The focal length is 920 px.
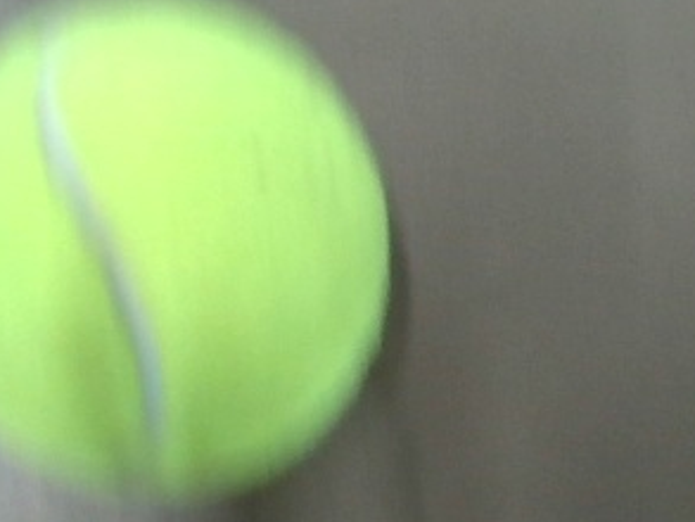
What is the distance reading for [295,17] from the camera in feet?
0.53

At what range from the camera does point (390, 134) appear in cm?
16.2

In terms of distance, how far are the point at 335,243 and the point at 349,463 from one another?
0.144 feet

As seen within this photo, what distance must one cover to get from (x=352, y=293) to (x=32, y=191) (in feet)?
0.16

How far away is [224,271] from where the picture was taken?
0.428ft

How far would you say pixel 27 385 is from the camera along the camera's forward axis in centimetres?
12.7

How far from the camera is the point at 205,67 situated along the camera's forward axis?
130mm

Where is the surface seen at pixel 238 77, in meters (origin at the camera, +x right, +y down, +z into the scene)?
(-0.016, -0.026, 0.132)

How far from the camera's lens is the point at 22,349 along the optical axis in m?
0.13

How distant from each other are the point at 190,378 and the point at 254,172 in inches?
1.21

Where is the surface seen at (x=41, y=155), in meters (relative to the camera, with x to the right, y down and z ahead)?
(-0.042, -0.015, 0.126)

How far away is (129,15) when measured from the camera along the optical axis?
0.424ft

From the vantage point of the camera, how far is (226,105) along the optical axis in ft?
0.43

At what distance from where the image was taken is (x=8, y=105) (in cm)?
12.7

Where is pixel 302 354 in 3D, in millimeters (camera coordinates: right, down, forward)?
(-7, 14, 135)

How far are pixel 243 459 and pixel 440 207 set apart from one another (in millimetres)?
56
